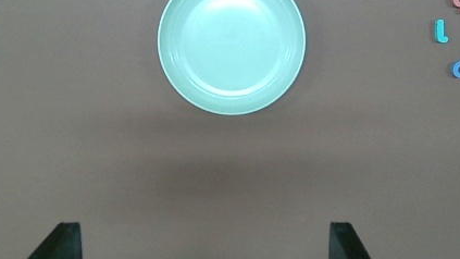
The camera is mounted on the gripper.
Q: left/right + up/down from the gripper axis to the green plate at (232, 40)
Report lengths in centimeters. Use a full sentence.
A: The in-plane displacement from the gripper axis to the green plate at (232, 40) amounts to 0.9 cm right and 6.9 cm up.
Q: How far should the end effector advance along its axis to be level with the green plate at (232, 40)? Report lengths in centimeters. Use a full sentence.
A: Ignoring sideways offset, the green plate at (232, 40) is ahead of the fingertips along the gripper's pointing direction by 42.3 cm.
